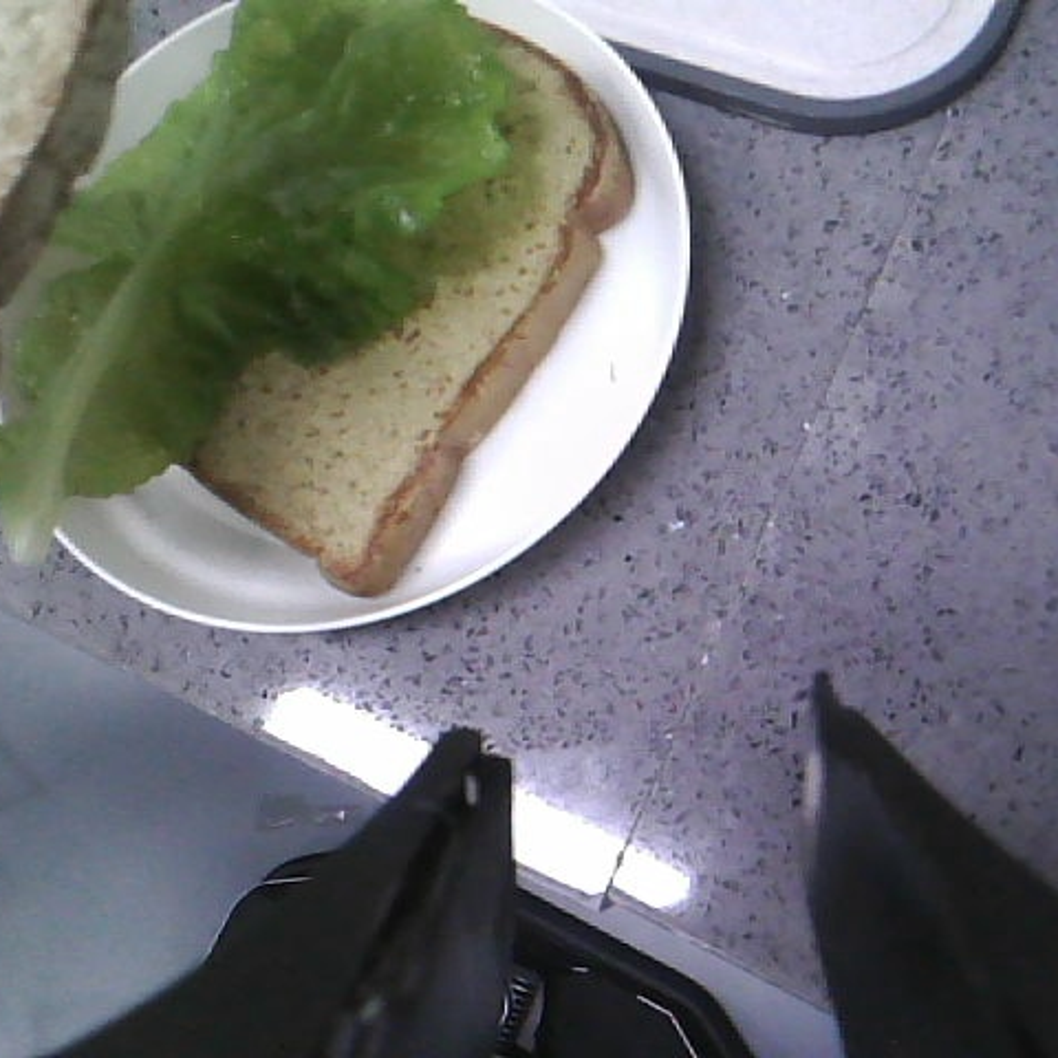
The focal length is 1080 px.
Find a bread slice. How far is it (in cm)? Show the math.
Location: (340, 457)
Opposite edges: (282, 536), (581, 81)
Span in the image = sqrt((581 - 282)^2 + (536 - 81)^2) = 544 px
Real span: about 13.4 cm
Depth = focal length * real span / span in the image = 1080 * 13.4 / 544 = 26.6 cm
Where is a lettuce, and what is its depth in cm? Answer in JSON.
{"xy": [263, 225], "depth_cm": 25.7}
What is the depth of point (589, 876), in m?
0.24
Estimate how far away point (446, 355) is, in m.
0.26
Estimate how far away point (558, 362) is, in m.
0.27
